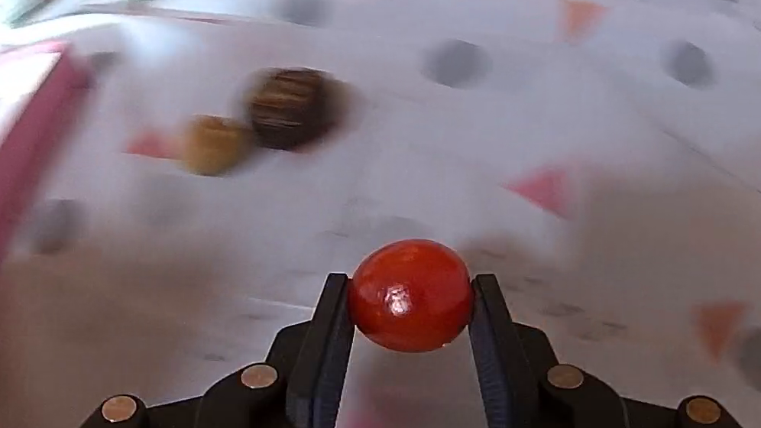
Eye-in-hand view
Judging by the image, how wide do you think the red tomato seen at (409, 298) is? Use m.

0.029 metres

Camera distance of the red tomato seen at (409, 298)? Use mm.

105 millimetres

